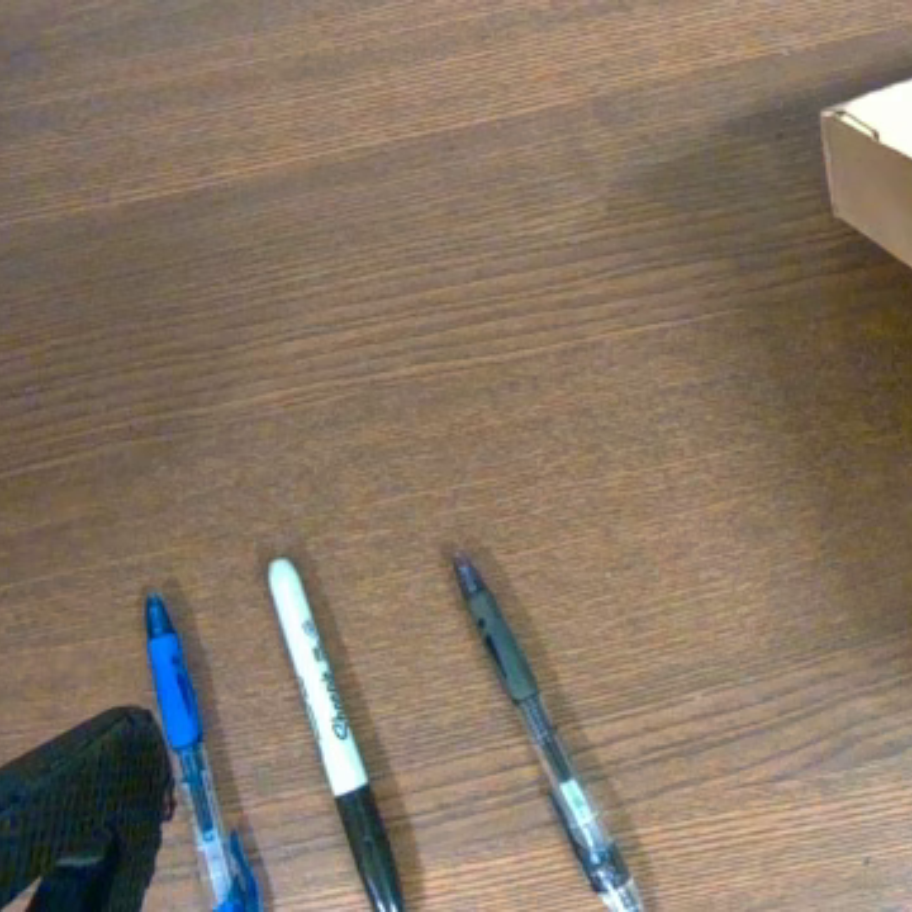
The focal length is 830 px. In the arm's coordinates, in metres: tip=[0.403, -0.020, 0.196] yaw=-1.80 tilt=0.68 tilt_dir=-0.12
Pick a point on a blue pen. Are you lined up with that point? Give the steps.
Blue pen: at (226, 872)
Going straight down, the gripper lands at: (627, 674)
Offset right in the picture: about -0.139 m
Offset up in the picture: about -0.069 m
Picture right, in the arm's axes = (cos(yaw), sin(yaw)) = (cos(-1.80), sin(-1.80)) = (-0.227, -0.974)
Picture up, in the arm's axes = (-sin(yaw), cos(yaw)) = (0.974, -0.227)
Move = offset right * picture right + offset up * picture up = -0.139 * (-0.227, -0.974) + (-0.069) * (0.974, -0.227) = (-0.036, 0.151) m
New position = tip + move = (0.403, -0.020) + (-0.036, 0.151) = (0.367, 0.131) m
Length of the move = sqrt((-0.036)^2 + 0.151^2) = 0.155 m
Lined up (within 0.02 m)? 0.155 >= 0.02, so no
